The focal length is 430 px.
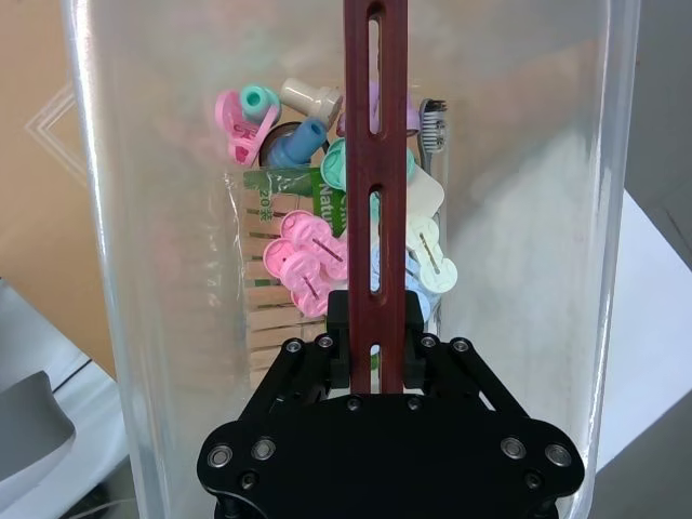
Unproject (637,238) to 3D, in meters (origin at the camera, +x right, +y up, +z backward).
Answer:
(0.307, 0.023, -0.439)

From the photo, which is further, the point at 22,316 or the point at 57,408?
the point at 22,316

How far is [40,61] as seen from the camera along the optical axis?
0.41 meters

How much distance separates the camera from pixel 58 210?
1.415 feet

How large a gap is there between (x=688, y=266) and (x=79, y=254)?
25.30 inches

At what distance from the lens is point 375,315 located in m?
0.15

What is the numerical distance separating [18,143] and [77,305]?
17.2 cm

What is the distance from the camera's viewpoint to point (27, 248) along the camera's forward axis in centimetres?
43.4

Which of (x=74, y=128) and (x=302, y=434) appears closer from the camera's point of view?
(x=302, y=434)

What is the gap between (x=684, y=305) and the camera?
445mm

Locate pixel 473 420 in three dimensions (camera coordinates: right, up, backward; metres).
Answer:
(0.035, -0.044, -0.115)

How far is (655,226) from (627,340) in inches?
5.59

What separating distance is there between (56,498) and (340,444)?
2.874ft

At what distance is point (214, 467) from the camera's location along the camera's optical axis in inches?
4.13

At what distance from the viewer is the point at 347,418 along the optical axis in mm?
117

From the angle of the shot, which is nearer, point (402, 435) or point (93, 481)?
point (402, 435)

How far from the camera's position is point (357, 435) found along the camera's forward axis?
0.11 m
